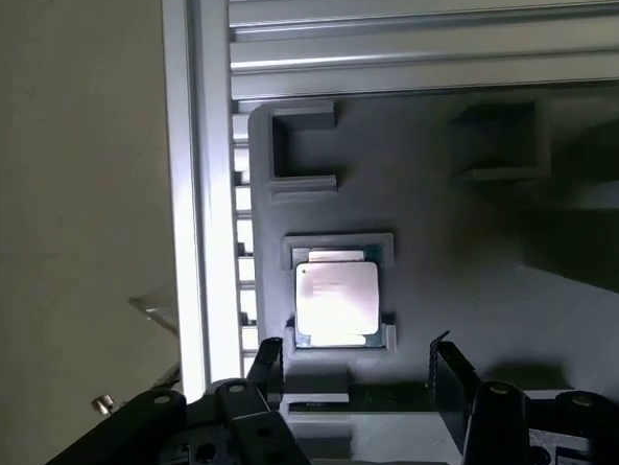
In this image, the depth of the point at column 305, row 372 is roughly 22 cm.
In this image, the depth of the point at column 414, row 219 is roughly 22 cm.
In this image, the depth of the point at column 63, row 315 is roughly 114 cm.
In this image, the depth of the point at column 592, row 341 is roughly 21 cm.
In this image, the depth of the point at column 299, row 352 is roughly 21 cm.
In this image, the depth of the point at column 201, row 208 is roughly 23 cm.
